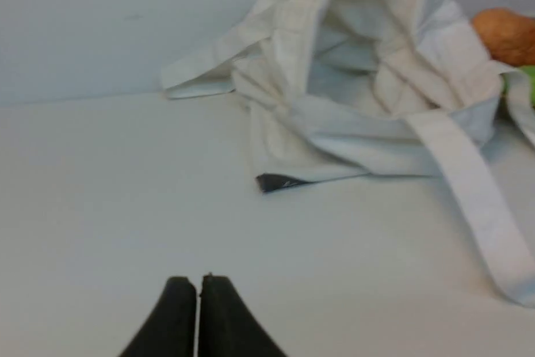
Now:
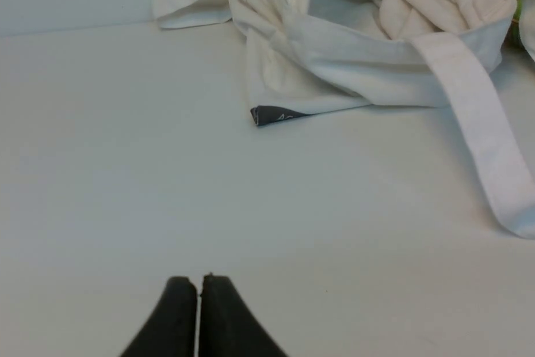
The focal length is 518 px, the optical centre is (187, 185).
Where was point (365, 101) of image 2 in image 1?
[364, 170]
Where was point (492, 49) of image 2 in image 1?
[483, 124]
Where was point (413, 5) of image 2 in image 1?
[406, 79]
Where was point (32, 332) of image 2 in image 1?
out of view
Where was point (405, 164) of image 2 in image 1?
[405, 233]
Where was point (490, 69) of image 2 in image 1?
[482, 144]
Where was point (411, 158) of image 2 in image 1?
[411, 227]
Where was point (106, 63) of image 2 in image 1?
[116, 131]
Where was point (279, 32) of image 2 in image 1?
[282, 105]
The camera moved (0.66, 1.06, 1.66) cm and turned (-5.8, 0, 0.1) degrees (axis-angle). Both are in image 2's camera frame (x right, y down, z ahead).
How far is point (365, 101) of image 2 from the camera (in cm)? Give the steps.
Same point in image 1: (364, 170)
Lens distortion: small
Corrected for the turn = (364, 170) rotated by (5.8, 0, -0.1) degrees = (365, 117)
Parallax in y = 117 − 101 = 16 px
Pixels from centre = 117 − 185 = -68 px
Depth = (focal length × move down − pixels from centre × move ahead) ÷ parallax = (518 × 1.06 − (-68) × 1.66) ÷ 16 = (549.08 − (-112.88)) ÷ 16 = 661.96 ÷ 16 = 41.4 cm
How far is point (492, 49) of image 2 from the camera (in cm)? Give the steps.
Same point in image 1: (483, 124)
Lens distortion: small
Corrected for the turn = (483, 124) rotated by (5.8, 0, -0.1) degrees = (488, 69)
Parallax in y = 69 − 49 = 20 px
Pixels from centre = 69 − 185 = -116 px
Depth = (focal length × move down − pixels from centre × move ahead) ÷ parallax = (518 × 1.06 − (-116) × 1.66) ÷ 20 = (549.08 − (-192.56)) ÷ 20 = 741.64 ÷ 20 = 37.1 cm
